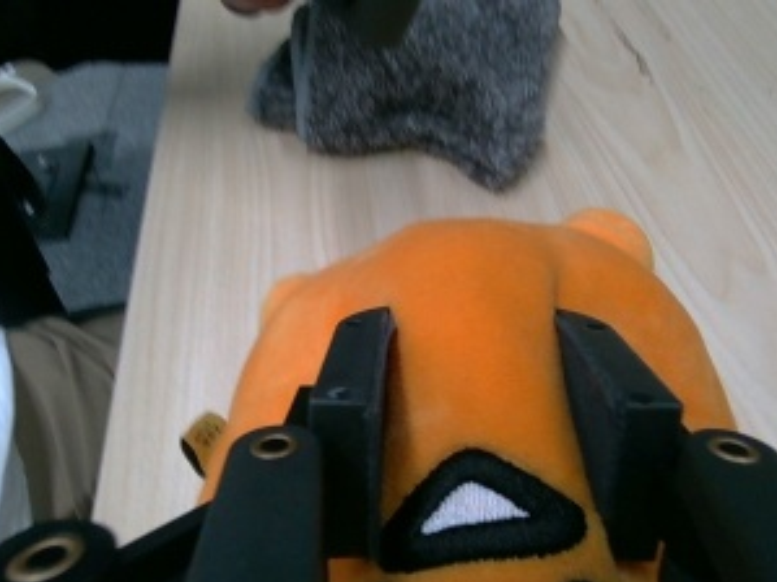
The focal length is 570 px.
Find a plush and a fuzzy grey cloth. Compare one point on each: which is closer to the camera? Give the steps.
Plush: pixel (502, 463), depth ~ 7.9 cm
Fuzzy grey cloth: pixel (443, 94), depth ~ 25.5 cm
Depths: 7.9 < 25.5
Closer to the camera: plush
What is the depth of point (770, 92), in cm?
29.0
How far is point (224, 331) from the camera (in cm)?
22.2
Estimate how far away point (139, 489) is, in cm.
18.7
